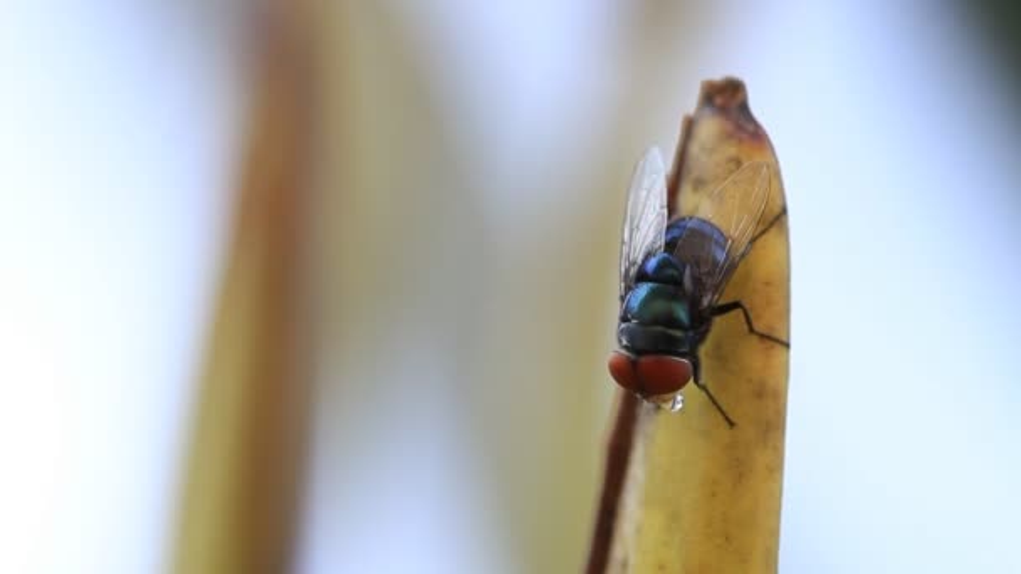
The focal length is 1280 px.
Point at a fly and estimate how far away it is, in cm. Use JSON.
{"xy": [680, 279], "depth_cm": 5.7}
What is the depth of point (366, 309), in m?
0.067
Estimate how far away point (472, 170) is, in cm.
6.8
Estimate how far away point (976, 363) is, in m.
0.064
